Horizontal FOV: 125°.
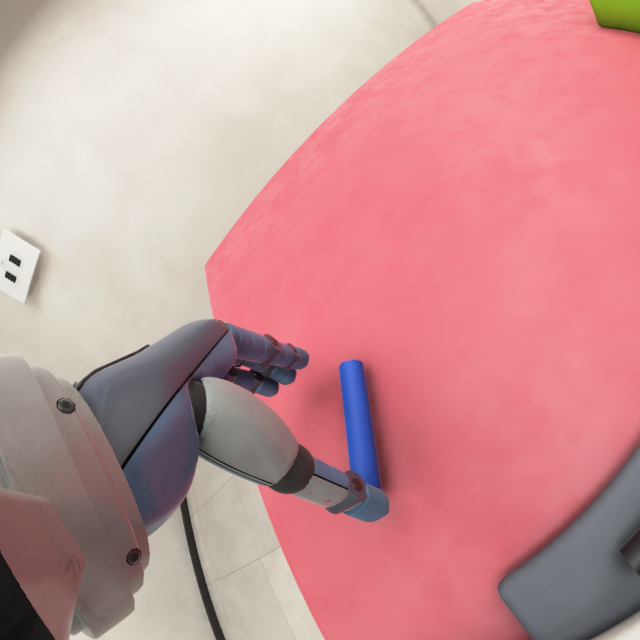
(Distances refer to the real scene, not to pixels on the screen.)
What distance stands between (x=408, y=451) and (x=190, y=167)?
4.208 ft

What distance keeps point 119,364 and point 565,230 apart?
21.2 centimetres

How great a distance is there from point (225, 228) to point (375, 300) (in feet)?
3.96

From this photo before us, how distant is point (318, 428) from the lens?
188 mm

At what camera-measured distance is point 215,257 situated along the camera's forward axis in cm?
52.5

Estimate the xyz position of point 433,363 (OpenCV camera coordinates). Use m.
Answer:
(0.063, 0.024, 0.153)

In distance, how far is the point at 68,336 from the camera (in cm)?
111.9

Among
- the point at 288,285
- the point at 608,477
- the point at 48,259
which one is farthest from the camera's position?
the point at 48,259

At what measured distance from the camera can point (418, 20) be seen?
92.7cm

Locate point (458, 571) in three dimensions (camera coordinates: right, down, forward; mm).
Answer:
(64, 117, 89)

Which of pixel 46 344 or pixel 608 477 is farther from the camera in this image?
pixel 46 344

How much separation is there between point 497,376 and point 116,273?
4.730 feet

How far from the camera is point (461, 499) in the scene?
0.11 meters

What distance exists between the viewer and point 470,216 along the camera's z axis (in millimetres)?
174

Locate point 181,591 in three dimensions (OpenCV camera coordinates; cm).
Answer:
(-81.2, 159.1, 104.3)

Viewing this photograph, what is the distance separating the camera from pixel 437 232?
189 millimetres

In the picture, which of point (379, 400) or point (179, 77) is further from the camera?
point (179, 77)

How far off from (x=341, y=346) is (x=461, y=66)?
41.7 centimetres

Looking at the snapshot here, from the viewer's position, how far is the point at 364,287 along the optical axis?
21.6 centimetres

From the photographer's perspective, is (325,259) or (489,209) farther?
(325,259)

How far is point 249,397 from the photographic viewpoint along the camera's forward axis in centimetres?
8.2

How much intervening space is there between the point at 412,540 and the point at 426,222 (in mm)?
206

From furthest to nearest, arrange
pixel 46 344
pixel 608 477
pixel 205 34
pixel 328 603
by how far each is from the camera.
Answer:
pixel 46 344, pixel 205 34, pixel 328 603, pixel 608 477
